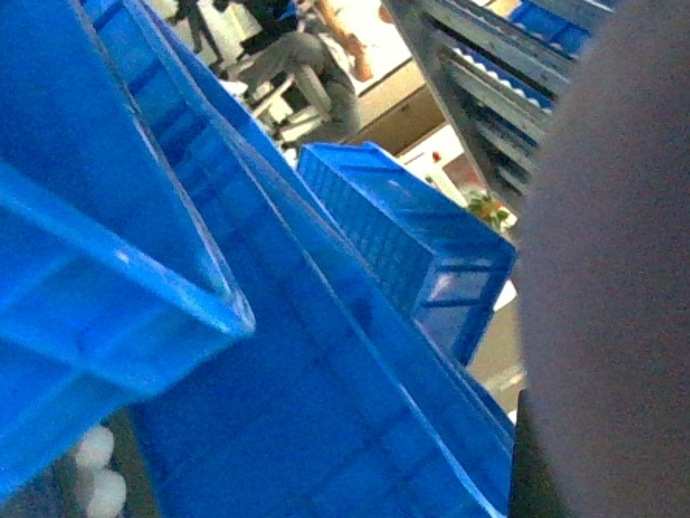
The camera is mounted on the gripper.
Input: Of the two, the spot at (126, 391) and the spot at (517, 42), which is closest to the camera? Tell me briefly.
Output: The nearer one is the spot at (126, 391).
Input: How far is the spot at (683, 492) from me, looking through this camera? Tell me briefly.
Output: Roughly 0.061 meters.
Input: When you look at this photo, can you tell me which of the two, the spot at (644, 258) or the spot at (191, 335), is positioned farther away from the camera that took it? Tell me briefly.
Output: Farther: the spot at (191, 335)
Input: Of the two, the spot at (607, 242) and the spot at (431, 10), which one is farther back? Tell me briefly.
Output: The spot at (431, 10), by depth.
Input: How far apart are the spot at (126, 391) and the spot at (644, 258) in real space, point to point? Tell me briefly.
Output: Approximately 0.125 meters.
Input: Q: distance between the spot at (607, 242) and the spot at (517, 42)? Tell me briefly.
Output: I get 0.736 meters.
